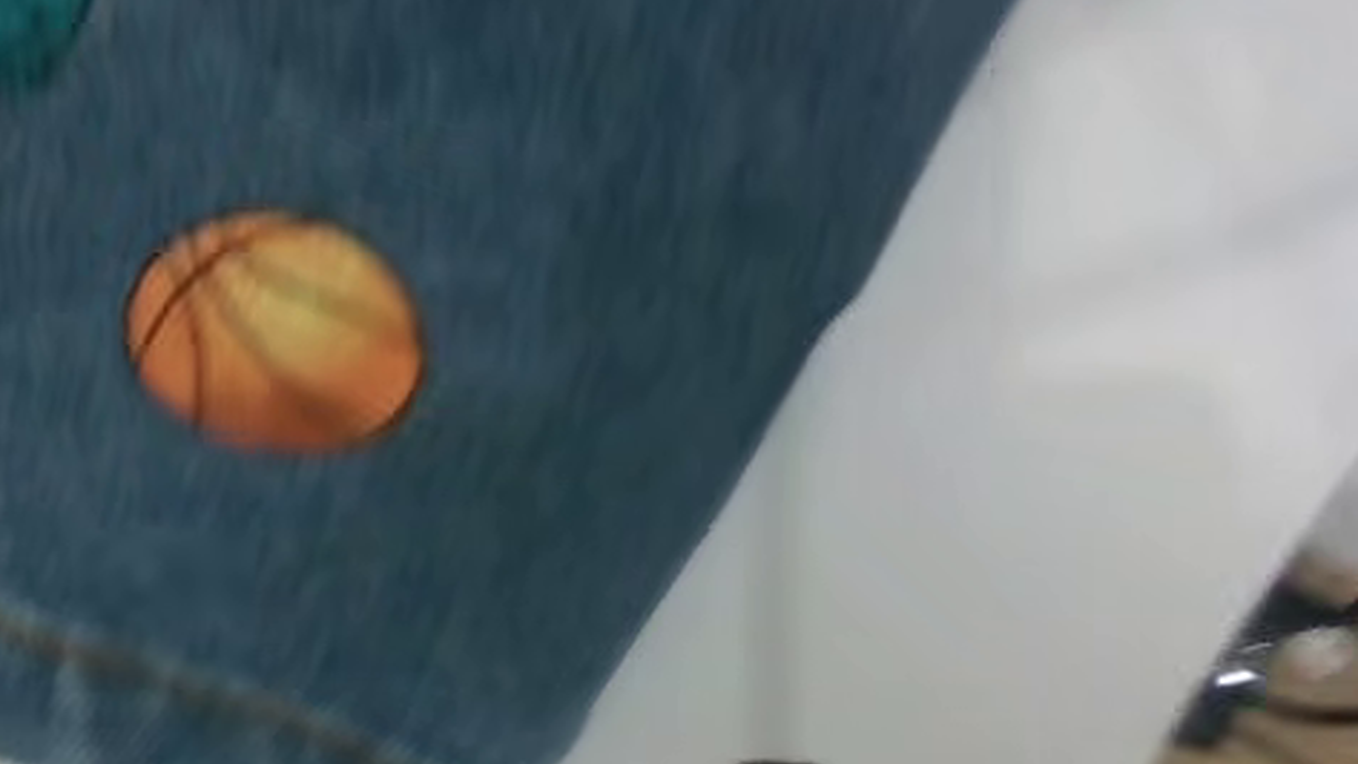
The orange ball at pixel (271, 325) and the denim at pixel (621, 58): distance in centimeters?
Around 4.2cm
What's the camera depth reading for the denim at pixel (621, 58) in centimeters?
Around 16.3cm
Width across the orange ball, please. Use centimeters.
Around 2.8cm
